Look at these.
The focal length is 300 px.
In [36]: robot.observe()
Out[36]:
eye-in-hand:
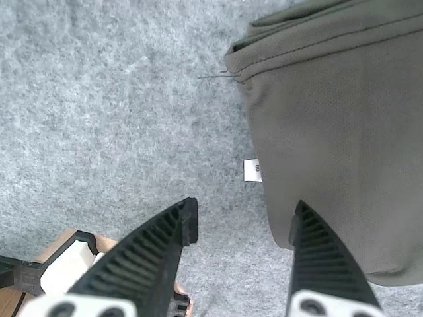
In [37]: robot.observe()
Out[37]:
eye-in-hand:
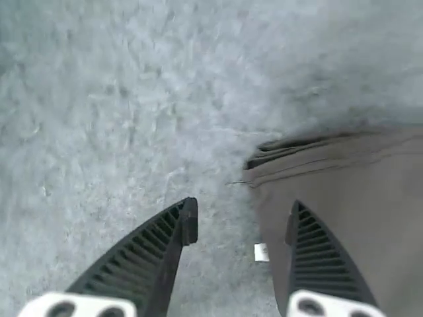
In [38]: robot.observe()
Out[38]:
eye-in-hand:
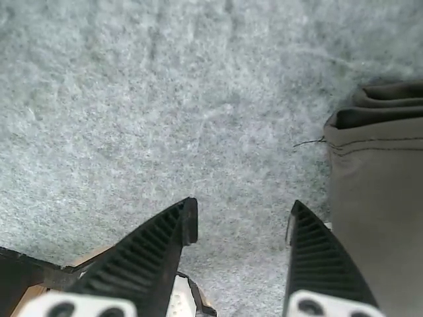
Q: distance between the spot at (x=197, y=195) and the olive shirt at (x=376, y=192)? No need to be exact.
107 mm
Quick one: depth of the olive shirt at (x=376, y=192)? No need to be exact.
154 mm
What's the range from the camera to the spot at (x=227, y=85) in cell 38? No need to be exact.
155 mm
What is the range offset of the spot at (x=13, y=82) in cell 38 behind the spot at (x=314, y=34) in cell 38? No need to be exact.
27 mm
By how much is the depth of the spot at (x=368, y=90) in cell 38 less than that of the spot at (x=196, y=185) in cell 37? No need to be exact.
109 mm
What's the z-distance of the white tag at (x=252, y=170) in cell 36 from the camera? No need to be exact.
195 mm
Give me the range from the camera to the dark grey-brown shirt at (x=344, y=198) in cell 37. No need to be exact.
230 mm
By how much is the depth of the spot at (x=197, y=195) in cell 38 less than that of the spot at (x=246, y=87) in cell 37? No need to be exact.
39 mm
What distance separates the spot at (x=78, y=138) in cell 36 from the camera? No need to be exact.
212 mm
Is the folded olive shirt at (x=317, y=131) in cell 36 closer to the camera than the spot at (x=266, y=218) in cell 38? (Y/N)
Y
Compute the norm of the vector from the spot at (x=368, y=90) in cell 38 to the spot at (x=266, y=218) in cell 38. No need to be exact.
105 mm
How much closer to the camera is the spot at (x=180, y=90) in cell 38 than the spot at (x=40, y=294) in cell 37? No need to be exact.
110 mm
